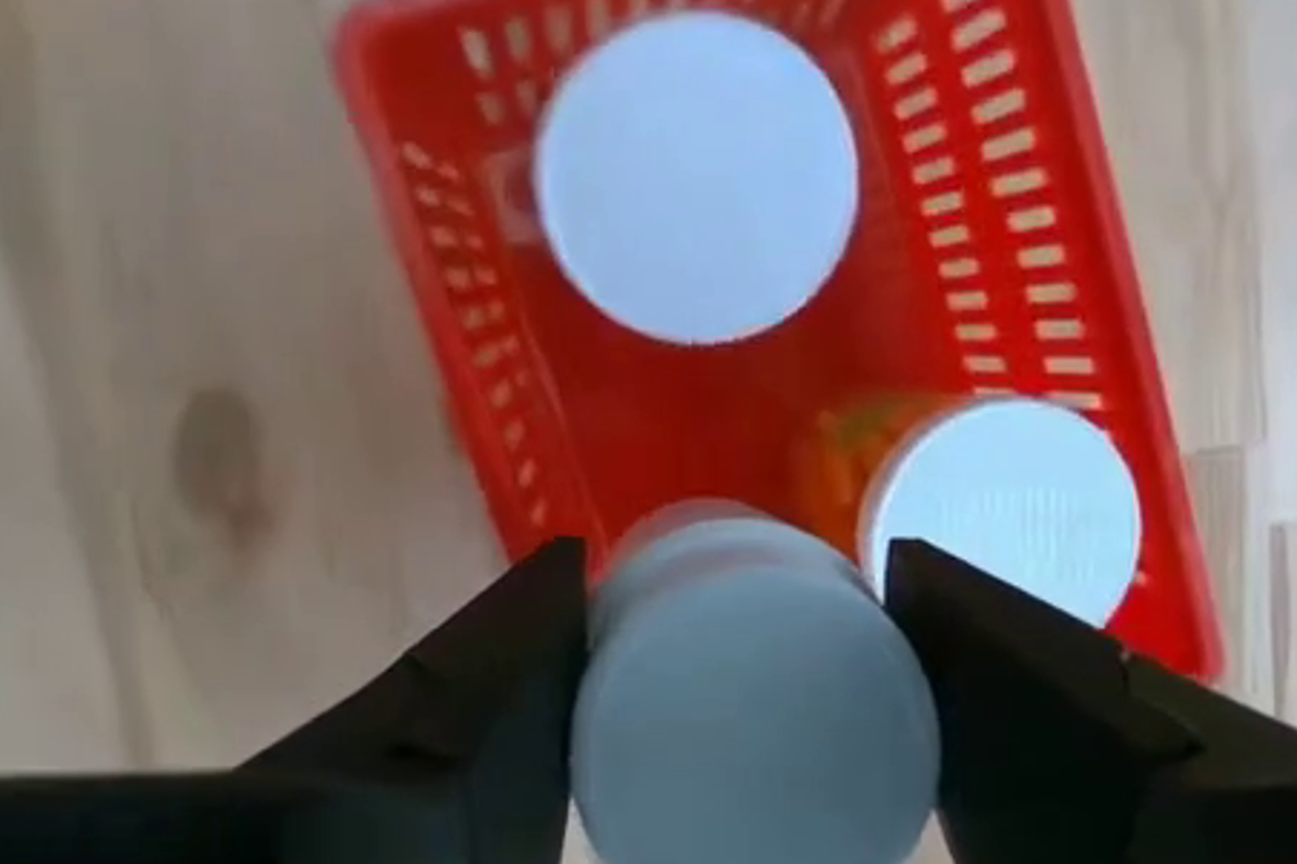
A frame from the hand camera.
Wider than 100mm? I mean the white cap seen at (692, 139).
No.
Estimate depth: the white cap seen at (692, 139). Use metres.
0.129
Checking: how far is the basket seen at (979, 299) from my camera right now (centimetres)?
19.0
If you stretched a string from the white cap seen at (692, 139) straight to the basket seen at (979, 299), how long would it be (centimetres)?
8.7
